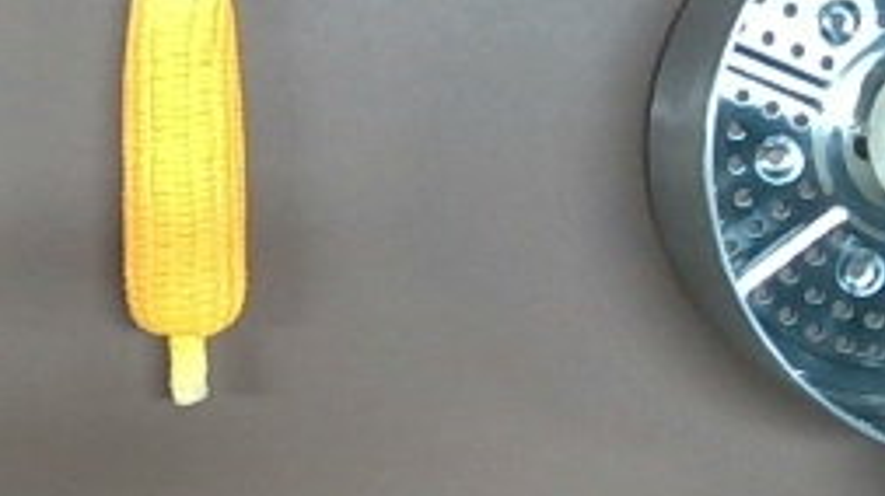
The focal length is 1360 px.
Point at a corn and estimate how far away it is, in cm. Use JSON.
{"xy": [183, 57], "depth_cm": 52.2}
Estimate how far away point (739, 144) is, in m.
0.57
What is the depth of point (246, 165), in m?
0.57
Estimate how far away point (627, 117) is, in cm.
56.9
